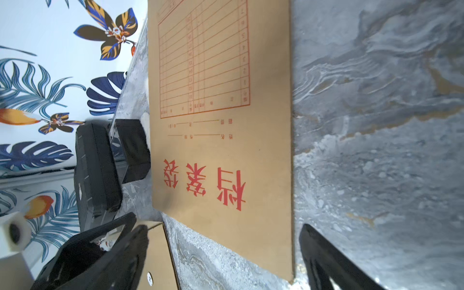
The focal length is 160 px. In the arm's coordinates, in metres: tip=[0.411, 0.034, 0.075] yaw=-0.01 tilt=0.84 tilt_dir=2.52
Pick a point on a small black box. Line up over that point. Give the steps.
Small black box: pixel (132, 150)
Spot straight below the gripper: (275, 203)
Offset right in the image ≈ -0.269 m
Offset up in the image ≈ 0.029 m
Image right, in the arm's axes = (cos(yaw), sin(yaw)) = (cos(-0.01), sin(-0.01)) = (1.000, -0.010)
Image up, in the arm's axes = (-sin(yaw), cos(yaw)) = (0.010, 1.000)
Move = offset right × image right + offset up × image up = -0.269 × (1.000, -0.010) + 0.029 × (0.010, 1.000) = (-0.269, 0.032) m
New position = tip + move = (0.411, 0.034) + (-0.269, 0.032) = (0.142, 0.066) m
Length of the move = √((-0.269)² + 0.032²) = 0.271 m
Lined up before the move (within 0.02 m)? 0.271 ≥ 0.02, so no
